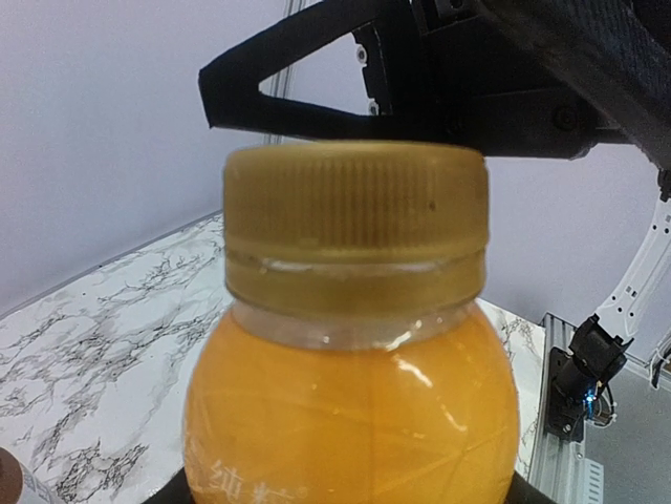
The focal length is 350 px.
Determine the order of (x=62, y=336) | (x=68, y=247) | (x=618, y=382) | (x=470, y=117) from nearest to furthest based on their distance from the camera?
1. (x=470, y=117)
2. (x=62, y=336)
3. (x=68, y=247)
4. (x=618, y=382)

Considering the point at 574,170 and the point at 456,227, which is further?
the point at 574,170

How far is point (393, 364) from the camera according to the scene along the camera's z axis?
0.057 meters

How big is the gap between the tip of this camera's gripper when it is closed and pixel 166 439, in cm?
31.8

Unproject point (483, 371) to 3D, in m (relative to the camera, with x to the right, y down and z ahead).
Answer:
(0.028, 0.022, 0.063)

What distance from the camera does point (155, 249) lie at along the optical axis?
58.6 cm

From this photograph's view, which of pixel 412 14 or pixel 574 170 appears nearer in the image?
pixel 412 14

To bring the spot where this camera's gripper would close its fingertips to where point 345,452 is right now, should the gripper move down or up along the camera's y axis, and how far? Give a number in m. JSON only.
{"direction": "up", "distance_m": 0.022}

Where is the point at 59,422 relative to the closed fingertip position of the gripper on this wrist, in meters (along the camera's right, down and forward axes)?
(-0.317, 0.129, 0.186)

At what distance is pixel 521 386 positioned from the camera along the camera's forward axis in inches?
18.40

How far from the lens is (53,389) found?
309mm

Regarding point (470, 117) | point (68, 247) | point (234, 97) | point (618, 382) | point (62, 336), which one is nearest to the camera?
point (234, 97)

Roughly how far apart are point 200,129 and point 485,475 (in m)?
0.712

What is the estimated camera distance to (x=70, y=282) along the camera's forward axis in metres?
0.462

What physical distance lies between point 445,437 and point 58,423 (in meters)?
0.429

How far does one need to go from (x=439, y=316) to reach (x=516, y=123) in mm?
70

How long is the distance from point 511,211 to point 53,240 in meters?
0.808

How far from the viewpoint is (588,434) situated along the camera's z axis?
0.399 m

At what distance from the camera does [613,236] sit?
0.537m

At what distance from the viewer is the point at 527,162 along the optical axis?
0.577 m

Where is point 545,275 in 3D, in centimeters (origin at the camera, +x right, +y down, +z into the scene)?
(41.2, 3.3, 63.6)

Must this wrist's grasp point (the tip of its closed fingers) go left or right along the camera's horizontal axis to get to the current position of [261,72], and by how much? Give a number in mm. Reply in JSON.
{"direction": "left", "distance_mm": 21}

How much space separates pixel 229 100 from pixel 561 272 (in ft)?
2.350

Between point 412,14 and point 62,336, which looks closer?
point 412,14

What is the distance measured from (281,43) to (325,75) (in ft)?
2.371

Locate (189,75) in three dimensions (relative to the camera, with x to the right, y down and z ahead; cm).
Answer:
(-27.6, -33.1, 54.0)

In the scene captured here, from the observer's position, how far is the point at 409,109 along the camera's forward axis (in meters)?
0.106
